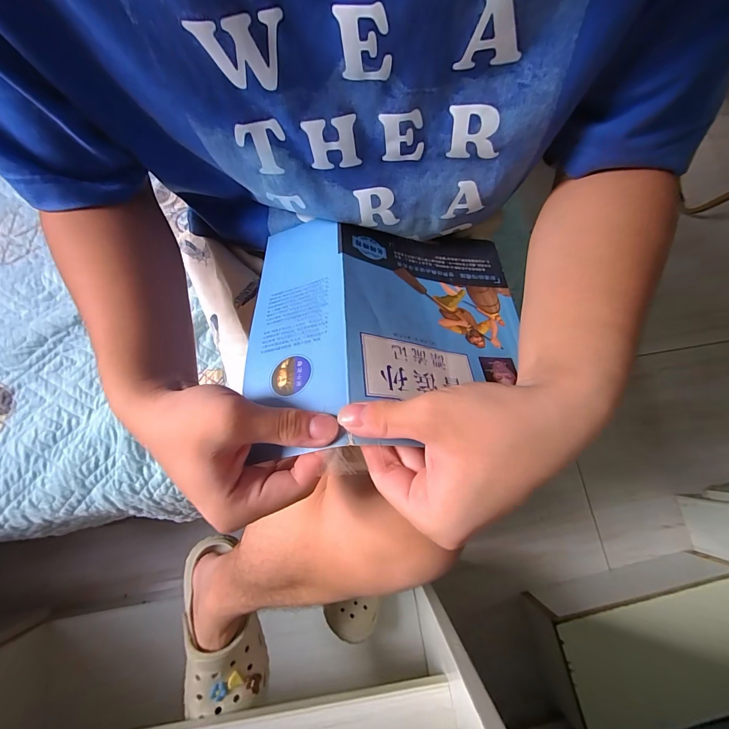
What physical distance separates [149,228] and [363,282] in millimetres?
183

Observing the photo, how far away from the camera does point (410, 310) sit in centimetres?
28.0

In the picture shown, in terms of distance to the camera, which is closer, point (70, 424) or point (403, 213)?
point (403, 213)

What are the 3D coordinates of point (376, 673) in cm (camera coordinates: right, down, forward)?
(2.4, 60.5, 66.8)

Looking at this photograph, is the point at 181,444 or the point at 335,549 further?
the point at 335,549

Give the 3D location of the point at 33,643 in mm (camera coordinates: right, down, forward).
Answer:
(-655, 554, 674)

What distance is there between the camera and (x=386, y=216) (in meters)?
0.287

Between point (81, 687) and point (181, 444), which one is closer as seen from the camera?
point (181, 444)

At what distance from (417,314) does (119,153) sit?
251mm

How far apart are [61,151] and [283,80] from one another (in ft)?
0.549

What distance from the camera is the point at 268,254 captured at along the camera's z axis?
0.320 meters

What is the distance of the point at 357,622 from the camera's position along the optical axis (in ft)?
2.126

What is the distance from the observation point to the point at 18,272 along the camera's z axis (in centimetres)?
48.6

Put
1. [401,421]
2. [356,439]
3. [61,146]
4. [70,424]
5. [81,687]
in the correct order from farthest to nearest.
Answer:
[81,687] > [70,424] > [61,146] > [356,439] > [401,421]

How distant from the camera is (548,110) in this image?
206 millimetres

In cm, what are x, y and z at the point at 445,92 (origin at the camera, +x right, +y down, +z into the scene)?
(5.0, -16.5, 20.7)

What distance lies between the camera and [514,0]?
0.550ft

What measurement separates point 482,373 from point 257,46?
0.250m

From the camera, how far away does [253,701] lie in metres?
0.489

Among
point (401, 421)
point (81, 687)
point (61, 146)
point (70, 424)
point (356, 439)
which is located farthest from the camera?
point (81, 687)

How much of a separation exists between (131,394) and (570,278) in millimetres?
271

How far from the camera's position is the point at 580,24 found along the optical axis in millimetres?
173

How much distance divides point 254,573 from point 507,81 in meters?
0.458
